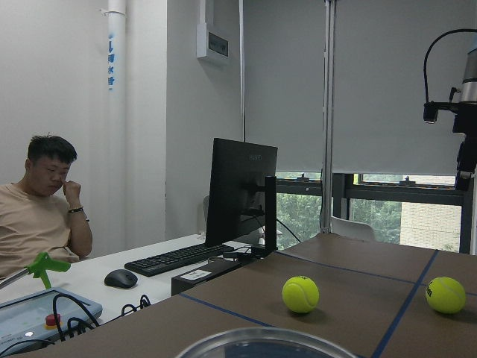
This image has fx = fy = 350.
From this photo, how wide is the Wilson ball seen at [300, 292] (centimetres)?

It's about 6.9cm across.

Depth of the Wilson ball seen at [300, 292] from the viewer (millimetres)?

About 633mm from the camera.

